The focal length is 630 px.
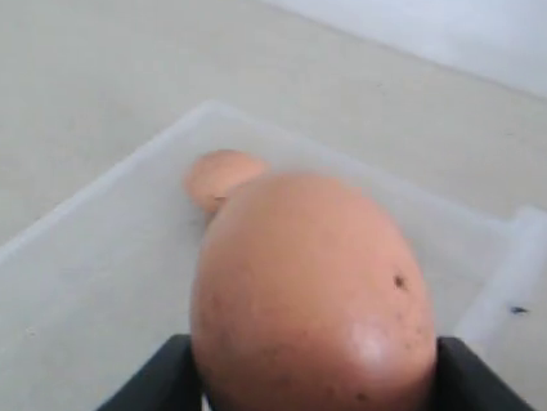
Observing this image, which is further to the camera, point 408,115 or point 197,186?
point 408,115

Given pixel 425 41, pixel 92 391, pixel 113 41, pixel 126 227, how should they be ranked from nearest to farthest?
pixel 92 391, pixel 126 227, pixel 425 41, pixel 113 41

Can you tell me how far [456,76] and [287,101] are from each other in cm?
14.6

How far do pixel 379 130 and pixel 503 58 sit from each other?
0.381 ft

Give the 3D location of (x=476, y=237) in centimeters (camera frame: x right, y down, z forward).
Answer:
(13.2, 2.1, 40.5)

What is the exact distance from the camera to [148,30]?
0.642m

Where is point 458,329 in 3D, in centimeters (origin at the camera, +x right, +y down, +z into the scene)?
(10.7, 7.1, 35.9)

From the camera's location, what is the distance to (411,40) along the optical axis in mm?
546

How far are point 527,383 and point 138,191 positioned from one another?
0.284 metres

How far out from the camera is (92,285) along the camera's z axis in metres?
0.415

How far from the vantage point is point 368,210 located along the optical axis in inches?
4.30

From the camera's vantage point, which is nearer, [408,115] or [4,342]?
[4,342]

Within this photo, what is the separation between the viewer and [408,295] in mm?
101

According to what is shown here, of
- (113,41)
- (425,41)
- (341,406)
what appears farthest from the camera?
(113,41)

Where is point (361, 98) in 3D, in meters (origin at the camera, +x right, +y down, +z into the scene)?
(0.073, -0.089, 0.527)

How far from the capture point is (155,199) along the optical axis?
460 mm

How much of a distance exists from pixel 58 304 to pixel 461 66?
1.191 feet

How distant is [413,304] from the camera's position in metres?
0.101

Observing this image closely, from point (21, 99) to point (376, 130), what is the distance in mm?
313

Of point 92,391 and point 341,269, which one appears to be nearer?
point 341,269

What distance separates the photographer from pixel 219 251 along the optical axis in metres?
0.107

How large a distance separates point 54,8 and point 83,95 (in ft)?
0.592

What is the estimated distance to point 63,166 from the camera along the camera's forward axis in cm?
50.3
